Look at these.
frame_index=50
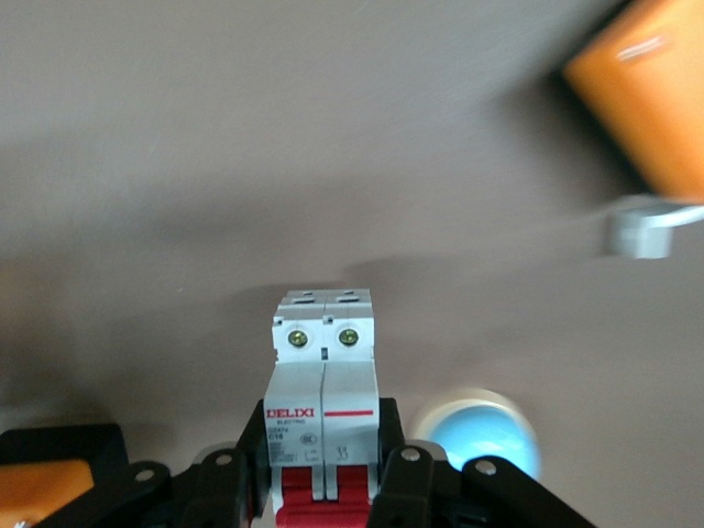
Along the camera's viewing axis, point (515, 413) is 235 mm out.
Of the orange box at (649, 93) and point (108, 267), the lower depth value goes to the orange box at (649, 93).
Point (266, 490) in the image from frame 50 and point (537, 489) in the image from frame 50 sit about 81 mm from each other.
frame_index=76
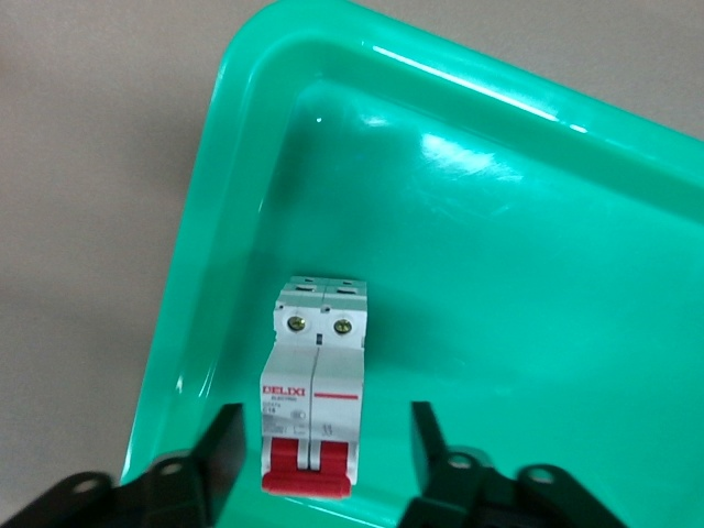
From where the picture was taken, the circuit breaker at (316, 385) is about 142 mm away.
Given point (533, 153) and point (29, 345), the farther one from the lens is point (29, 345).
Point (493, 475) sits 114 mm from the camera.
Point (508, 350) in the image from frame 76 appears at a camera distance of 205 mm.
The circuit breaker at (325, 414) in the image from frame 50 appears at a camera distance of 134 mm.
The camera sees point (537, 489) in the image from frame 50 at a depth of 99 mm.
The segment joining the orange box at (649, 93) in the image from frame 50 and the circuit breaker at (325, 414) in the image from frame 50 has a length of 152 mm.
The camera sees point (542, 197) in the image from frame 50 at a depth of 211 mm.
